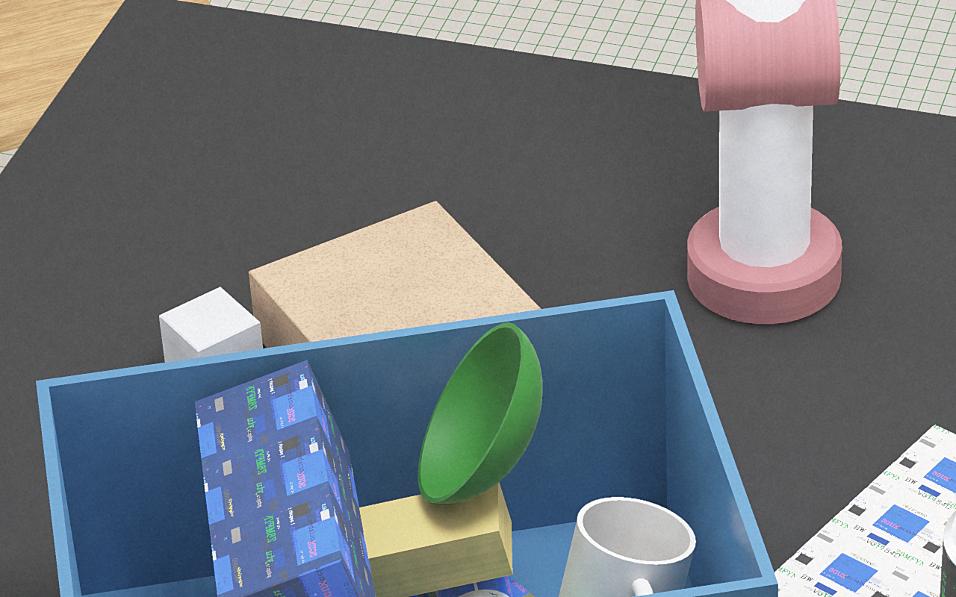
depth of point [423, 583]
A. 1.96 metres B. 3.68 metres
A
depth of the bowl near [482, 418]
A. 3.97 metres B. 1.02 metres C. 2.01 metres
C
depth of the block near [437, 543]
A. 1.95 metres B. 3.89 metres C. 15.57 metres D. 7.78 metres
A
depth of point [82, 513]
A. 1.41 metres B. 2.06 metres
B
depth of point [402, 383]
A. 2.04 metres B. 0.52 metres C. 4.03 metres D. 1.03 metres
A
depth of point [554, 76]
A. 9.50 metres B. 2.52 metres C. 4.89 metres
B
What distance is point [122, 447] from the camera at?
A. 2.03 metres B. 3.89 metres
A
How far off is point [228, 309] from whoever took this picture?
A. 2.24 metres B. 1.27 metres C. 3.97 metres
A
